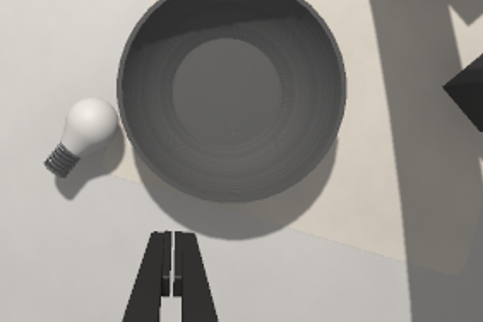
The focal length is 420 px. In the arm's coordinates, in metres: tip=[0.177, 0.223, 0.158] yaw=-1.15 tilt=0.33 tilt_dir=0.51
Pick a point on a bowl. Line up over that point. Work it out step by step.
Bowl: pixel (232, 88)
Where the gripper would land: (180, 190)
Gap right in the picture ≈ 0.031 m
Gap up in the picture ≈ 0.061 m
Picture right, in the arm's axes = (cos(yaw), sin(yaw)) = (cos(-1.15), sin(-1.15)) = (0.408, -0.913)
Picture up, in the arm's axes = (-sin(yaw), cos(yaw)) = (0.913, 0.408)
Move = gap right × picture right + gap up × picture up = 0.031 × (0.408, -0.913) + 0.061 × (0.913, 0.408) = (0.068, -0.003) m
New position = tip + move = (0.177, 0.223) + (0.068, -0.003) = (0.245, 0.220) m
Distance to move = √(0.068² + (-0.003)²) = 0.068 m
Lined up already (within 0.02 m)? 0.068 ≥ 0.02, so no
